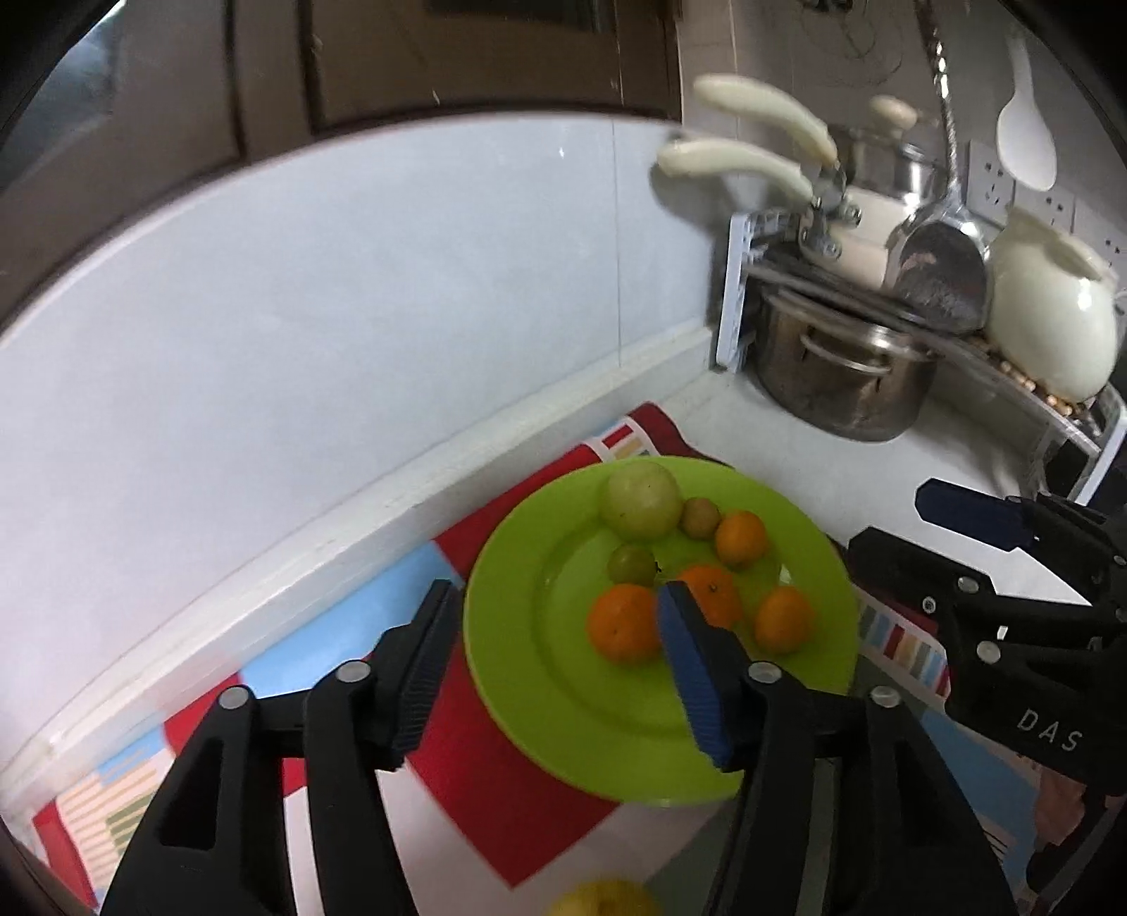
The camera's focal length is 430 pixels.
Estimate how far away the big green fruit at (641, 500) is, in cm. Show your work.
Real span ~ 4.7 cm
Edges: (603, 498), (682, 504)
Span in pixels = sqrt((682 - 603)**2 + (504 - 498)**2) = 79 px
Depth = focal length * real span / span in pixels = 430 * 4.7 / 79 = 25.6 cm
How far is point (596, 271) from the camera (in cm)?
27.8
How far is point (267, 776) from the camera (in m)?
0.05
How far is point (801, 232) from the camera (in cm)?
30.3
